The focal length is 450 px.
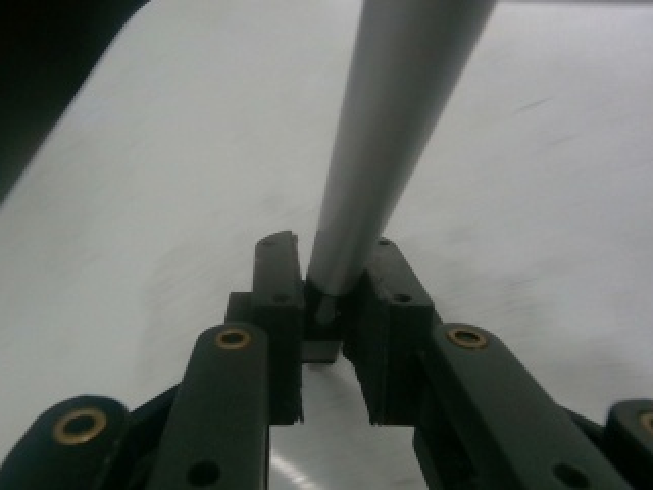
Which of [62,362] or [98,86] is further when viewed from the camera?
[98,86]

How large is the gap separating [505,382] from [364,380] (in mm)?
29

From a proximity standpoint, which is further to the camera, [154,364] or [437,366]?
[154,364]

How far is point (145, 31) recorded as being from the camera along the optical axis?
0.23m

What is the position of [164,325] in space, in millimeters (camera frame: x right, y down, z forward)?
(-55, 27, 146)

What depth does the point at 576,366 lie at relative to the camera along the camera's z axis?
10.1 cm

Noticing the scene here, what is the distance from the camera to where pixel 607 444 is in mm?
61

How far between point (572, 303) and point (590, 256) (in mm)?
12

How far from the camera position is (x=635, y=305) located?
102 millimetres

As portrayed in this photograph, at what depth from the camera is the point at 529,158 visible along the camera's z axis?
0.12 m

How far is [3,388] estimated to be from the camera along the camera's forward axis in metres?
0.16

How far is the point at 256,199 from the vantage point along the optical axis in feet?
0.50

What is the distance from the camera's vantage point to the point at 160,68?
20.7cm

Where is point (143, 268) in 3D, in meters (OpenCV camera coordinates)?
(-0.068, 0.009, 0.160)

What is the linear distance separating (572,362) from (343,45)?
12.8cm

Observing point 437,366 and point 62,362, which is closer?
point 437,366

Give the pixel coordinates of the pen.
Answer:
[392,131]

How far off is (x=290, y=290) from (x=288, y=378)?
1.5 cm
